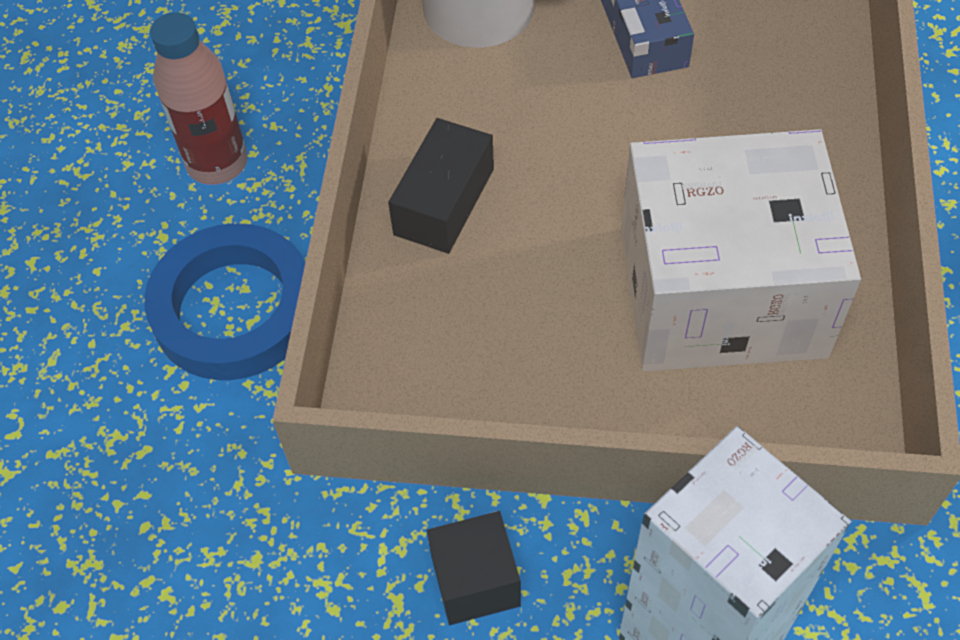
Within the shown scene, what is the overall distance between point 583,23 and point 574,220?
194 millimetres

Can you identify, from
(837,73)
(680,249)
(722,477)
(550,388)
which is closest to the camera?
(722,477)

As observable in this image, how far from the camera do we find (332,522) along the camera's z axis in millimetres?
794

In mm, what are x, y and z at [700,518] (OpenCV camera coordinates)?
(102, 92, 583)

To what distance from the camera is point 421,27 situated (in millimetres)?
1010

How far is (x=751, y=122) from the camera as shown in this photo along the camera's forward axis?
0.948 m

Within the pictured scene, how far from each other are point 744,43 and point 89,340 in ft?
1.785

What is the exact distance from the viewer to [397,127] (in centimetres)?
95.6

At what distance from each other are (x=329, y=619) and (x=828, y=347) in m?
0.365

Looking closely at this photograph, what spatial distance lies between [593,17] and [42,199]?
44.9 centimetres

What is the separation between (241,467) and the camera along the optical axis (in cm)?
81.6

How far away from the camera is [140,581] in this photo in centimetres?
77.7

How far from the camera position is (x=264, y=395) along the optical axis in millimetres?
843

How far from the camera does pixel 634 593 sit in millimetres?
670

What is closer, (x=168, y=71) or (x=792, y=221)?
(x=792, y=221)

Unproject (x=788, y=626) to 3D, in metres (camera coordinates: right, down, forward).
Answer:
(0.171, 0.170, 0.698)

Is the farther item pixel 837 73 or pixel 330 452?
pixel 837 73
